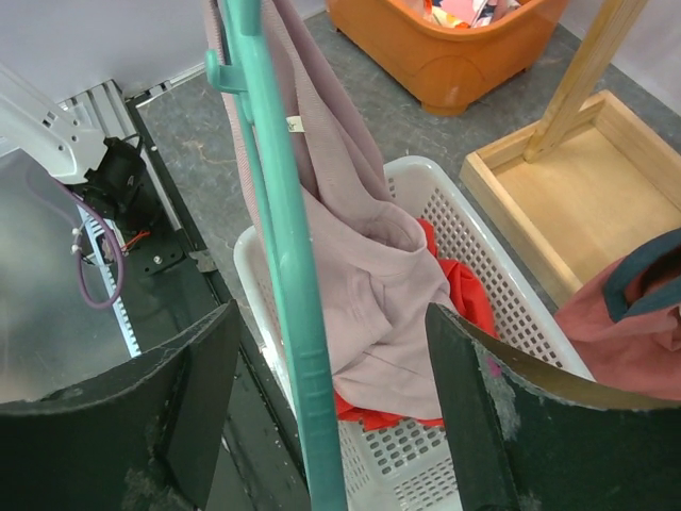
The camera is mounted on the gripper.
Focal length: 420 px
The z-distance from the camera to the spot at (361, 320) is 39.8cm.
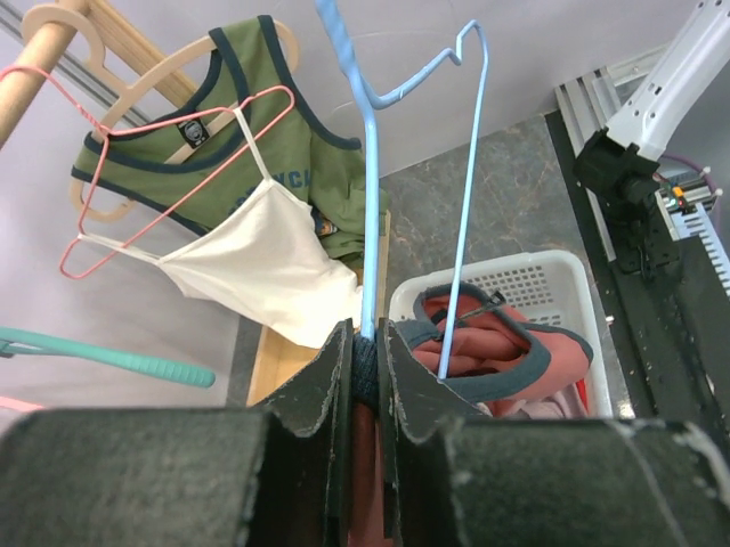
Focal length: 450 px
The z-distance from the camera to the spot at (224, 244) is 66.7cm.
